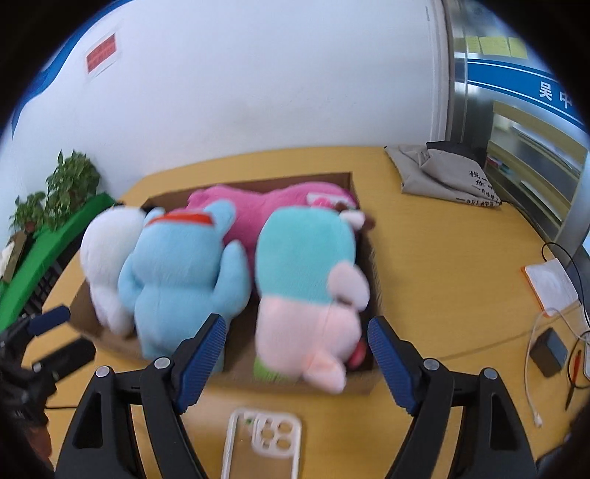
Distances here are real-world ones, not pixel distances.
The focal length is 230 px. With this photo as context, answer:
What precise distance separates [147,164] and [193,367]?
113.1 centimetres

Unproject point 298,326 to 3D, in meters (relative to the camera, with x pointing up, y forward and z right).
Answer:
(-0.058, 0.176, 0.001)

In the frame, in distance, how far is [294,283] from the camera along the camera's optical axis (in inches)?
7.36

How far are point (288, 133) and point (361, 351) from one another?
2.670 feet

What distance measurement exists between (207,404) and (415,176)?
2.017 feet

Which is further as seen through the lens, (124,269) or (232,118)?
(232,118)

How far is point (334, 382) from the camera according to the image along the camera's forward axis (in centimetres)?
13.9

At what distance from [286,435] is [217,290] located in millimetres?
174

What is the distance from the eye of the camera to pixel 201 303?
0.220 metres

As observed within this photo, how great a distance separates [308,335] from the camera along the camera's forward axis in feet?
0.568

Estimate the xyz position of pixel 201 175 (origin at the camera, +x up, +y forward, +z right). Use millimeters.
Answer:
(282, 722, -339)

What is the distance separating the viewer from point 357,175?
0.585m

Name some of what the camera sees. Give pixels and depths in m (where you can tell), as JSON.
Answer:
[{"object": "grey cloth bag", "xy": [439, 177], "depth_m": 0.467}, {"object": "clear phone case", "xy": [263, 440]}]

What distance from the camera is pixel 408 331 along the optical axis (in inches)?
9.92

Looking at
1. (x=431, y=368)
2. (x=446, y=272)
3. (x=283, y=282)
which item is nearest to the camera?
(x=431, y=368)

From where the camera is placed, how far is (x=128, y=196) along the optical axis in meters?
0.737

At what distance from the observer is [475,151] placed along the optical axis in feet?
1.927

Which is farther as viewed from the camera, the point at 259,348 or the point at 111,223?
the point at 111,223
